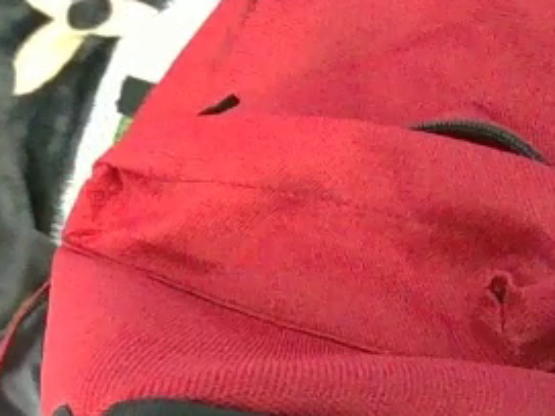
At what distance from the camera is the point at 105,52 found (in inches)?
24.83

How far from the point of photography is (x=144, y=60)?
61.6 cm

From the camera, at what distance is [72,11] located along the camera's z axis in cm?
62.0

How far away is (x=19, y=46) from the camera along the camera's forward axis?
0.604 meters

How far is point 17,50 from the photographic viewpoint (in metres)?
0.603

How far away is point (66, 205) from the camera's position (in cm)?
58.1
